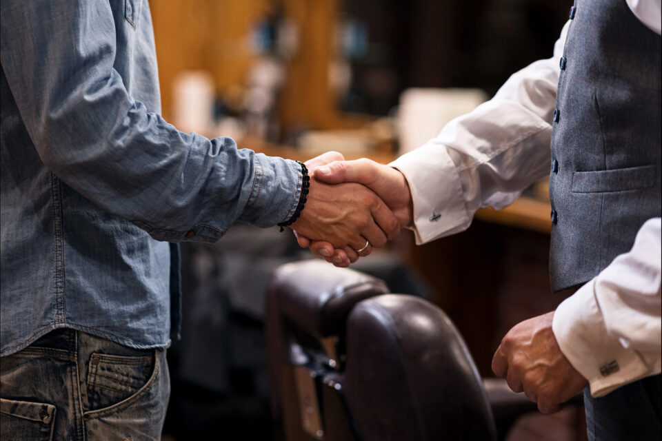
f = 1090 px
the black beaded bracelet end-to-end length (centimeters)	8
lens-to-white shirt cuff at (594, 344) distance (centimeters)	103
distance the white shirt cuff at (594, 344) to the black beaded bracelet at (301, 198) (centimeters)	37
